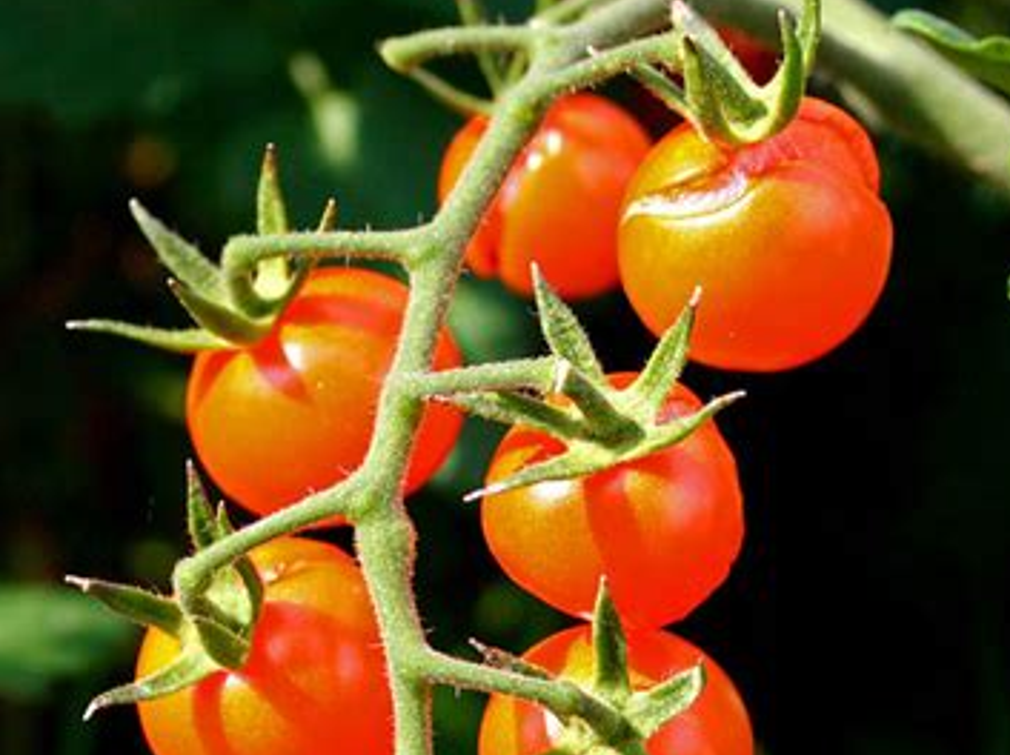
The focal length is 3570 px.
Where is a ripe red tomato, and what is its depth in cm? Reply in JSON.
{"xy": [759, 238], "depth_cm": 37.8}
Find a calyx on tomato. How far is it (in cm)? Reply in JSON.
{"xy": [593, 401], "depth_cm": 35.0}
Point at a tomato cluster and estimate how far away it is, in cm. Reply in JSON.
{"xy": [559, 550], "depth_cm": 36.4}
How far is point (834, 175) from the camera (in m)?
0.38
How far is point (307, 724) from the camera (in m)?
0.36
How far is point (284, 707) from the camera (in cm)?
36.2
